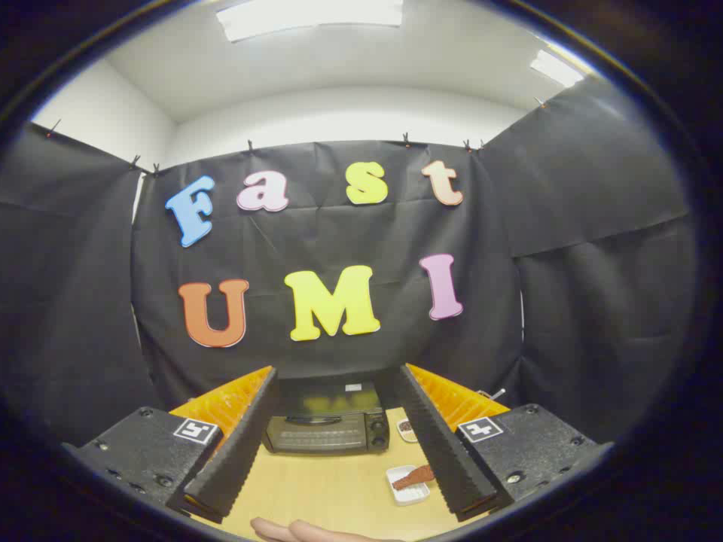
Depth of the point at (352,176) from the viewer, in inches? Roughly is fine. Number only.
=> 41
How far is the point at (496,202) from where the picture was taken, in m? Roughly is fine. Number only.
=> 1.09
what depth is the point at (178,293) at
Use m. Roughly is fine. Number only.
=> 0.81
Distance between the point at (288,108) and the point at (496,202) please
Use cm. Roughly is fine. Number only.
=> 145
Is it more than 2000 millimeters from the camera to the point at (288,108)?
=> No
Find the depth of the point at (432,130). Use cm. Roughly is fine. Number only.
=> 122
